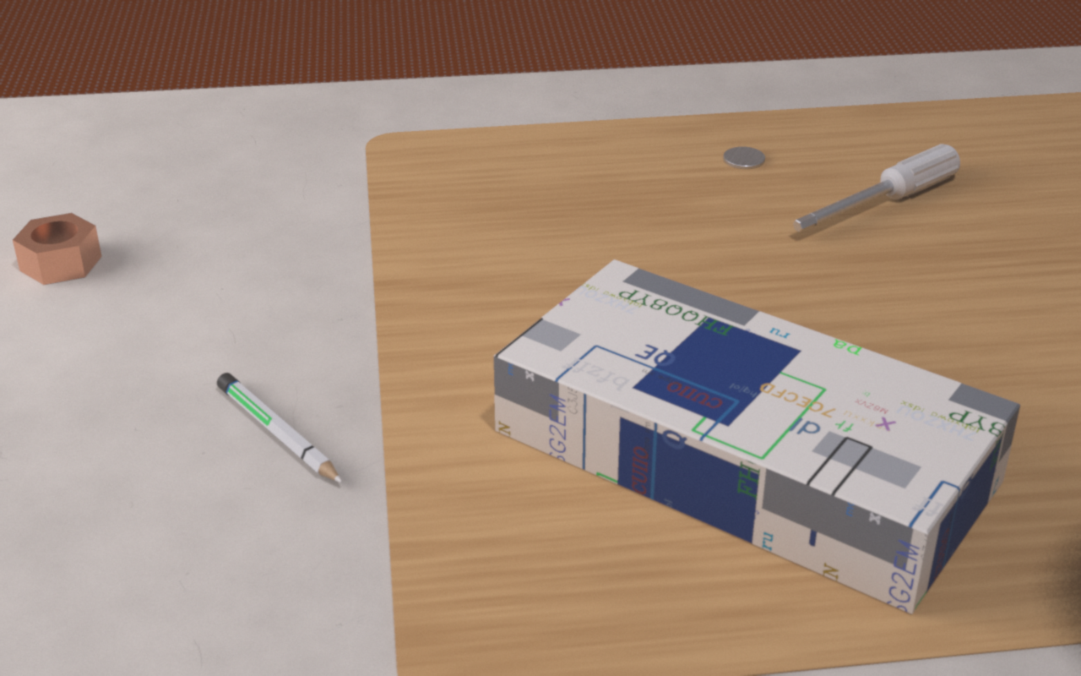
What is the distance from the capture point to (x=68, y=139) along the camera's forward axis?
793 millimetres

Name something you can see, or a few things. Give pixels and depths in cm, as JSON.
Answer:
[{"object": "pencil", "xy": [277, 426], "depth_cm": 57.7}, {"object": "coin", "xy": [744, 157], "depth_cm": 76.8}]

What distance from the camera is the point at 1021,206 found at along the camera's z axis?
0.729 metres

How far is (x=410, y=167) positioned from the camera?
76.4cm

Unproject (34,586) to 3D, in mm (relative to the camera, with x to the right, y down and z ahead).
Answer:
(-175, 86, 515)

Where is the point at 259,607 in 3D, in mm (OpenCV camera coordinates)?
(-96, 92, 507)

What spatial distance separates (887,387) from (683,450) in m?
0.081

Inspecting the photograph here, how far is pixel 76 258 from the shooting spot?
67.2 centimetres

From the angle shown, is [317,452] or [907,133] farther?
[907,133]

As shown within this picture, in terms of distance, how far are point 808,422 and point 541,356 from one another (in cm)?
10.3

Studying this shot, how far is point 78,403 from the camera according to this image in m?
0.601

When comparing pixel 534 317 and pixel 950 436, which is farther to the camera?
pixel 534 317

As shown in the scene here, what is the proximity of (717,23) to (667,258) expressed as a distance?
2.011 m

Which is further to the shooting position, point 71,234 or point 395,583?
point 71,234

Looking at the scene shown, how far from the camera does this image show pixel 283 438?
1.884 ft

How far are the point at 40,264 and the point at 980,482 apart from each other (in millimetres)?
415

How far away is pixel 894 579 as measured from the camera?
0.498m

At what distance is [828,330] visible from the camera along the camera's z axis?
0.641 m
